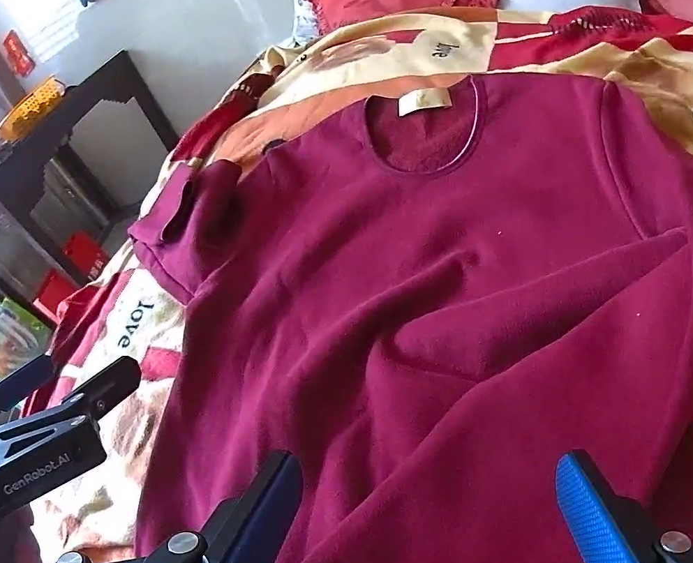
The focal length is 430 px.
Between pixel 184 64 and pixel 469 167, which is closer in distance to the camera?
pixel 469 167

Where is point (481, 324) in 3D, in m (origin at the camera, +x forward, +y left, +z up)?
(0.228, -0.074, -0.023)

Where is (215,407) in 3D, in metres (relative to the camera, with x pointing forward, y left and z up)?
(0.288, 0.096, -0.086)

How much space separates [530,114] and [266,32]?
1412mm

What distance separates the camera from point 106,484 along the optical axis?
0.971 feet

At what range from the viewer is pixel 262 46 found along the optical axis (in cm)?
143.5

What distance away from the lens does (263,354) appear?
0.985 feet

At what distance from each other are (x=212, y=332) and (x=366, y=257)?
0.131m

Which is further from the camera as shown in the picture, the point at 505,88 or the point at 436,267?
the point at 505,88

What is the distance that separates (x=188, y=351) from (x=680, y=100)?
0.440 metres

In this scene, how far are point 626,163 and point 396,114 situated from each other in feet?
0.678

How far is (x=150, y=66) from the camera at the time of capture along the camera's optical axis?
5.178 ft

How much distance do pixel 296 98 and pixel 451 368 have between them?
404 mm

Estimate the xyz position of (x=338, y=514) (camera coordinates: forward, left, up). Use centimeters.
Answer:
(20.3, 0.8, -12.1)

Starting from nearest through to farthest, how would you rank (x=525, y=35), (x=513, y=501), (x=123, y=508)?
1. (x=513, y=501)
2. (x=123, y=508)
3. (x=525, y=35)

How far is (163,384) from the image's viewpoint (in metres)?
0.327

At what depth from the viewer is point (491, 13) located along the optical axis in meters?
0.544

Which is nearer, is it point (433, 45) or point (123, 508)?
point (123, 508)

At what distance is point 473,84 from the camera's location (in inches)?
13.04

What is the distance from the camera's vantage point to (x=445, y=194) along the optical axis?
31.7cm

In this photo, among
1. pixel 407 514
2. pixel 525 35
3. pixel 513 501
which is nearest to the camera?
pixel 513 501

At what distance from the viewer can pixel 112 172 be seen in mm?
2125

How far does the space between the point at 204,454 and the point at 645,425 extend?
26.2cm
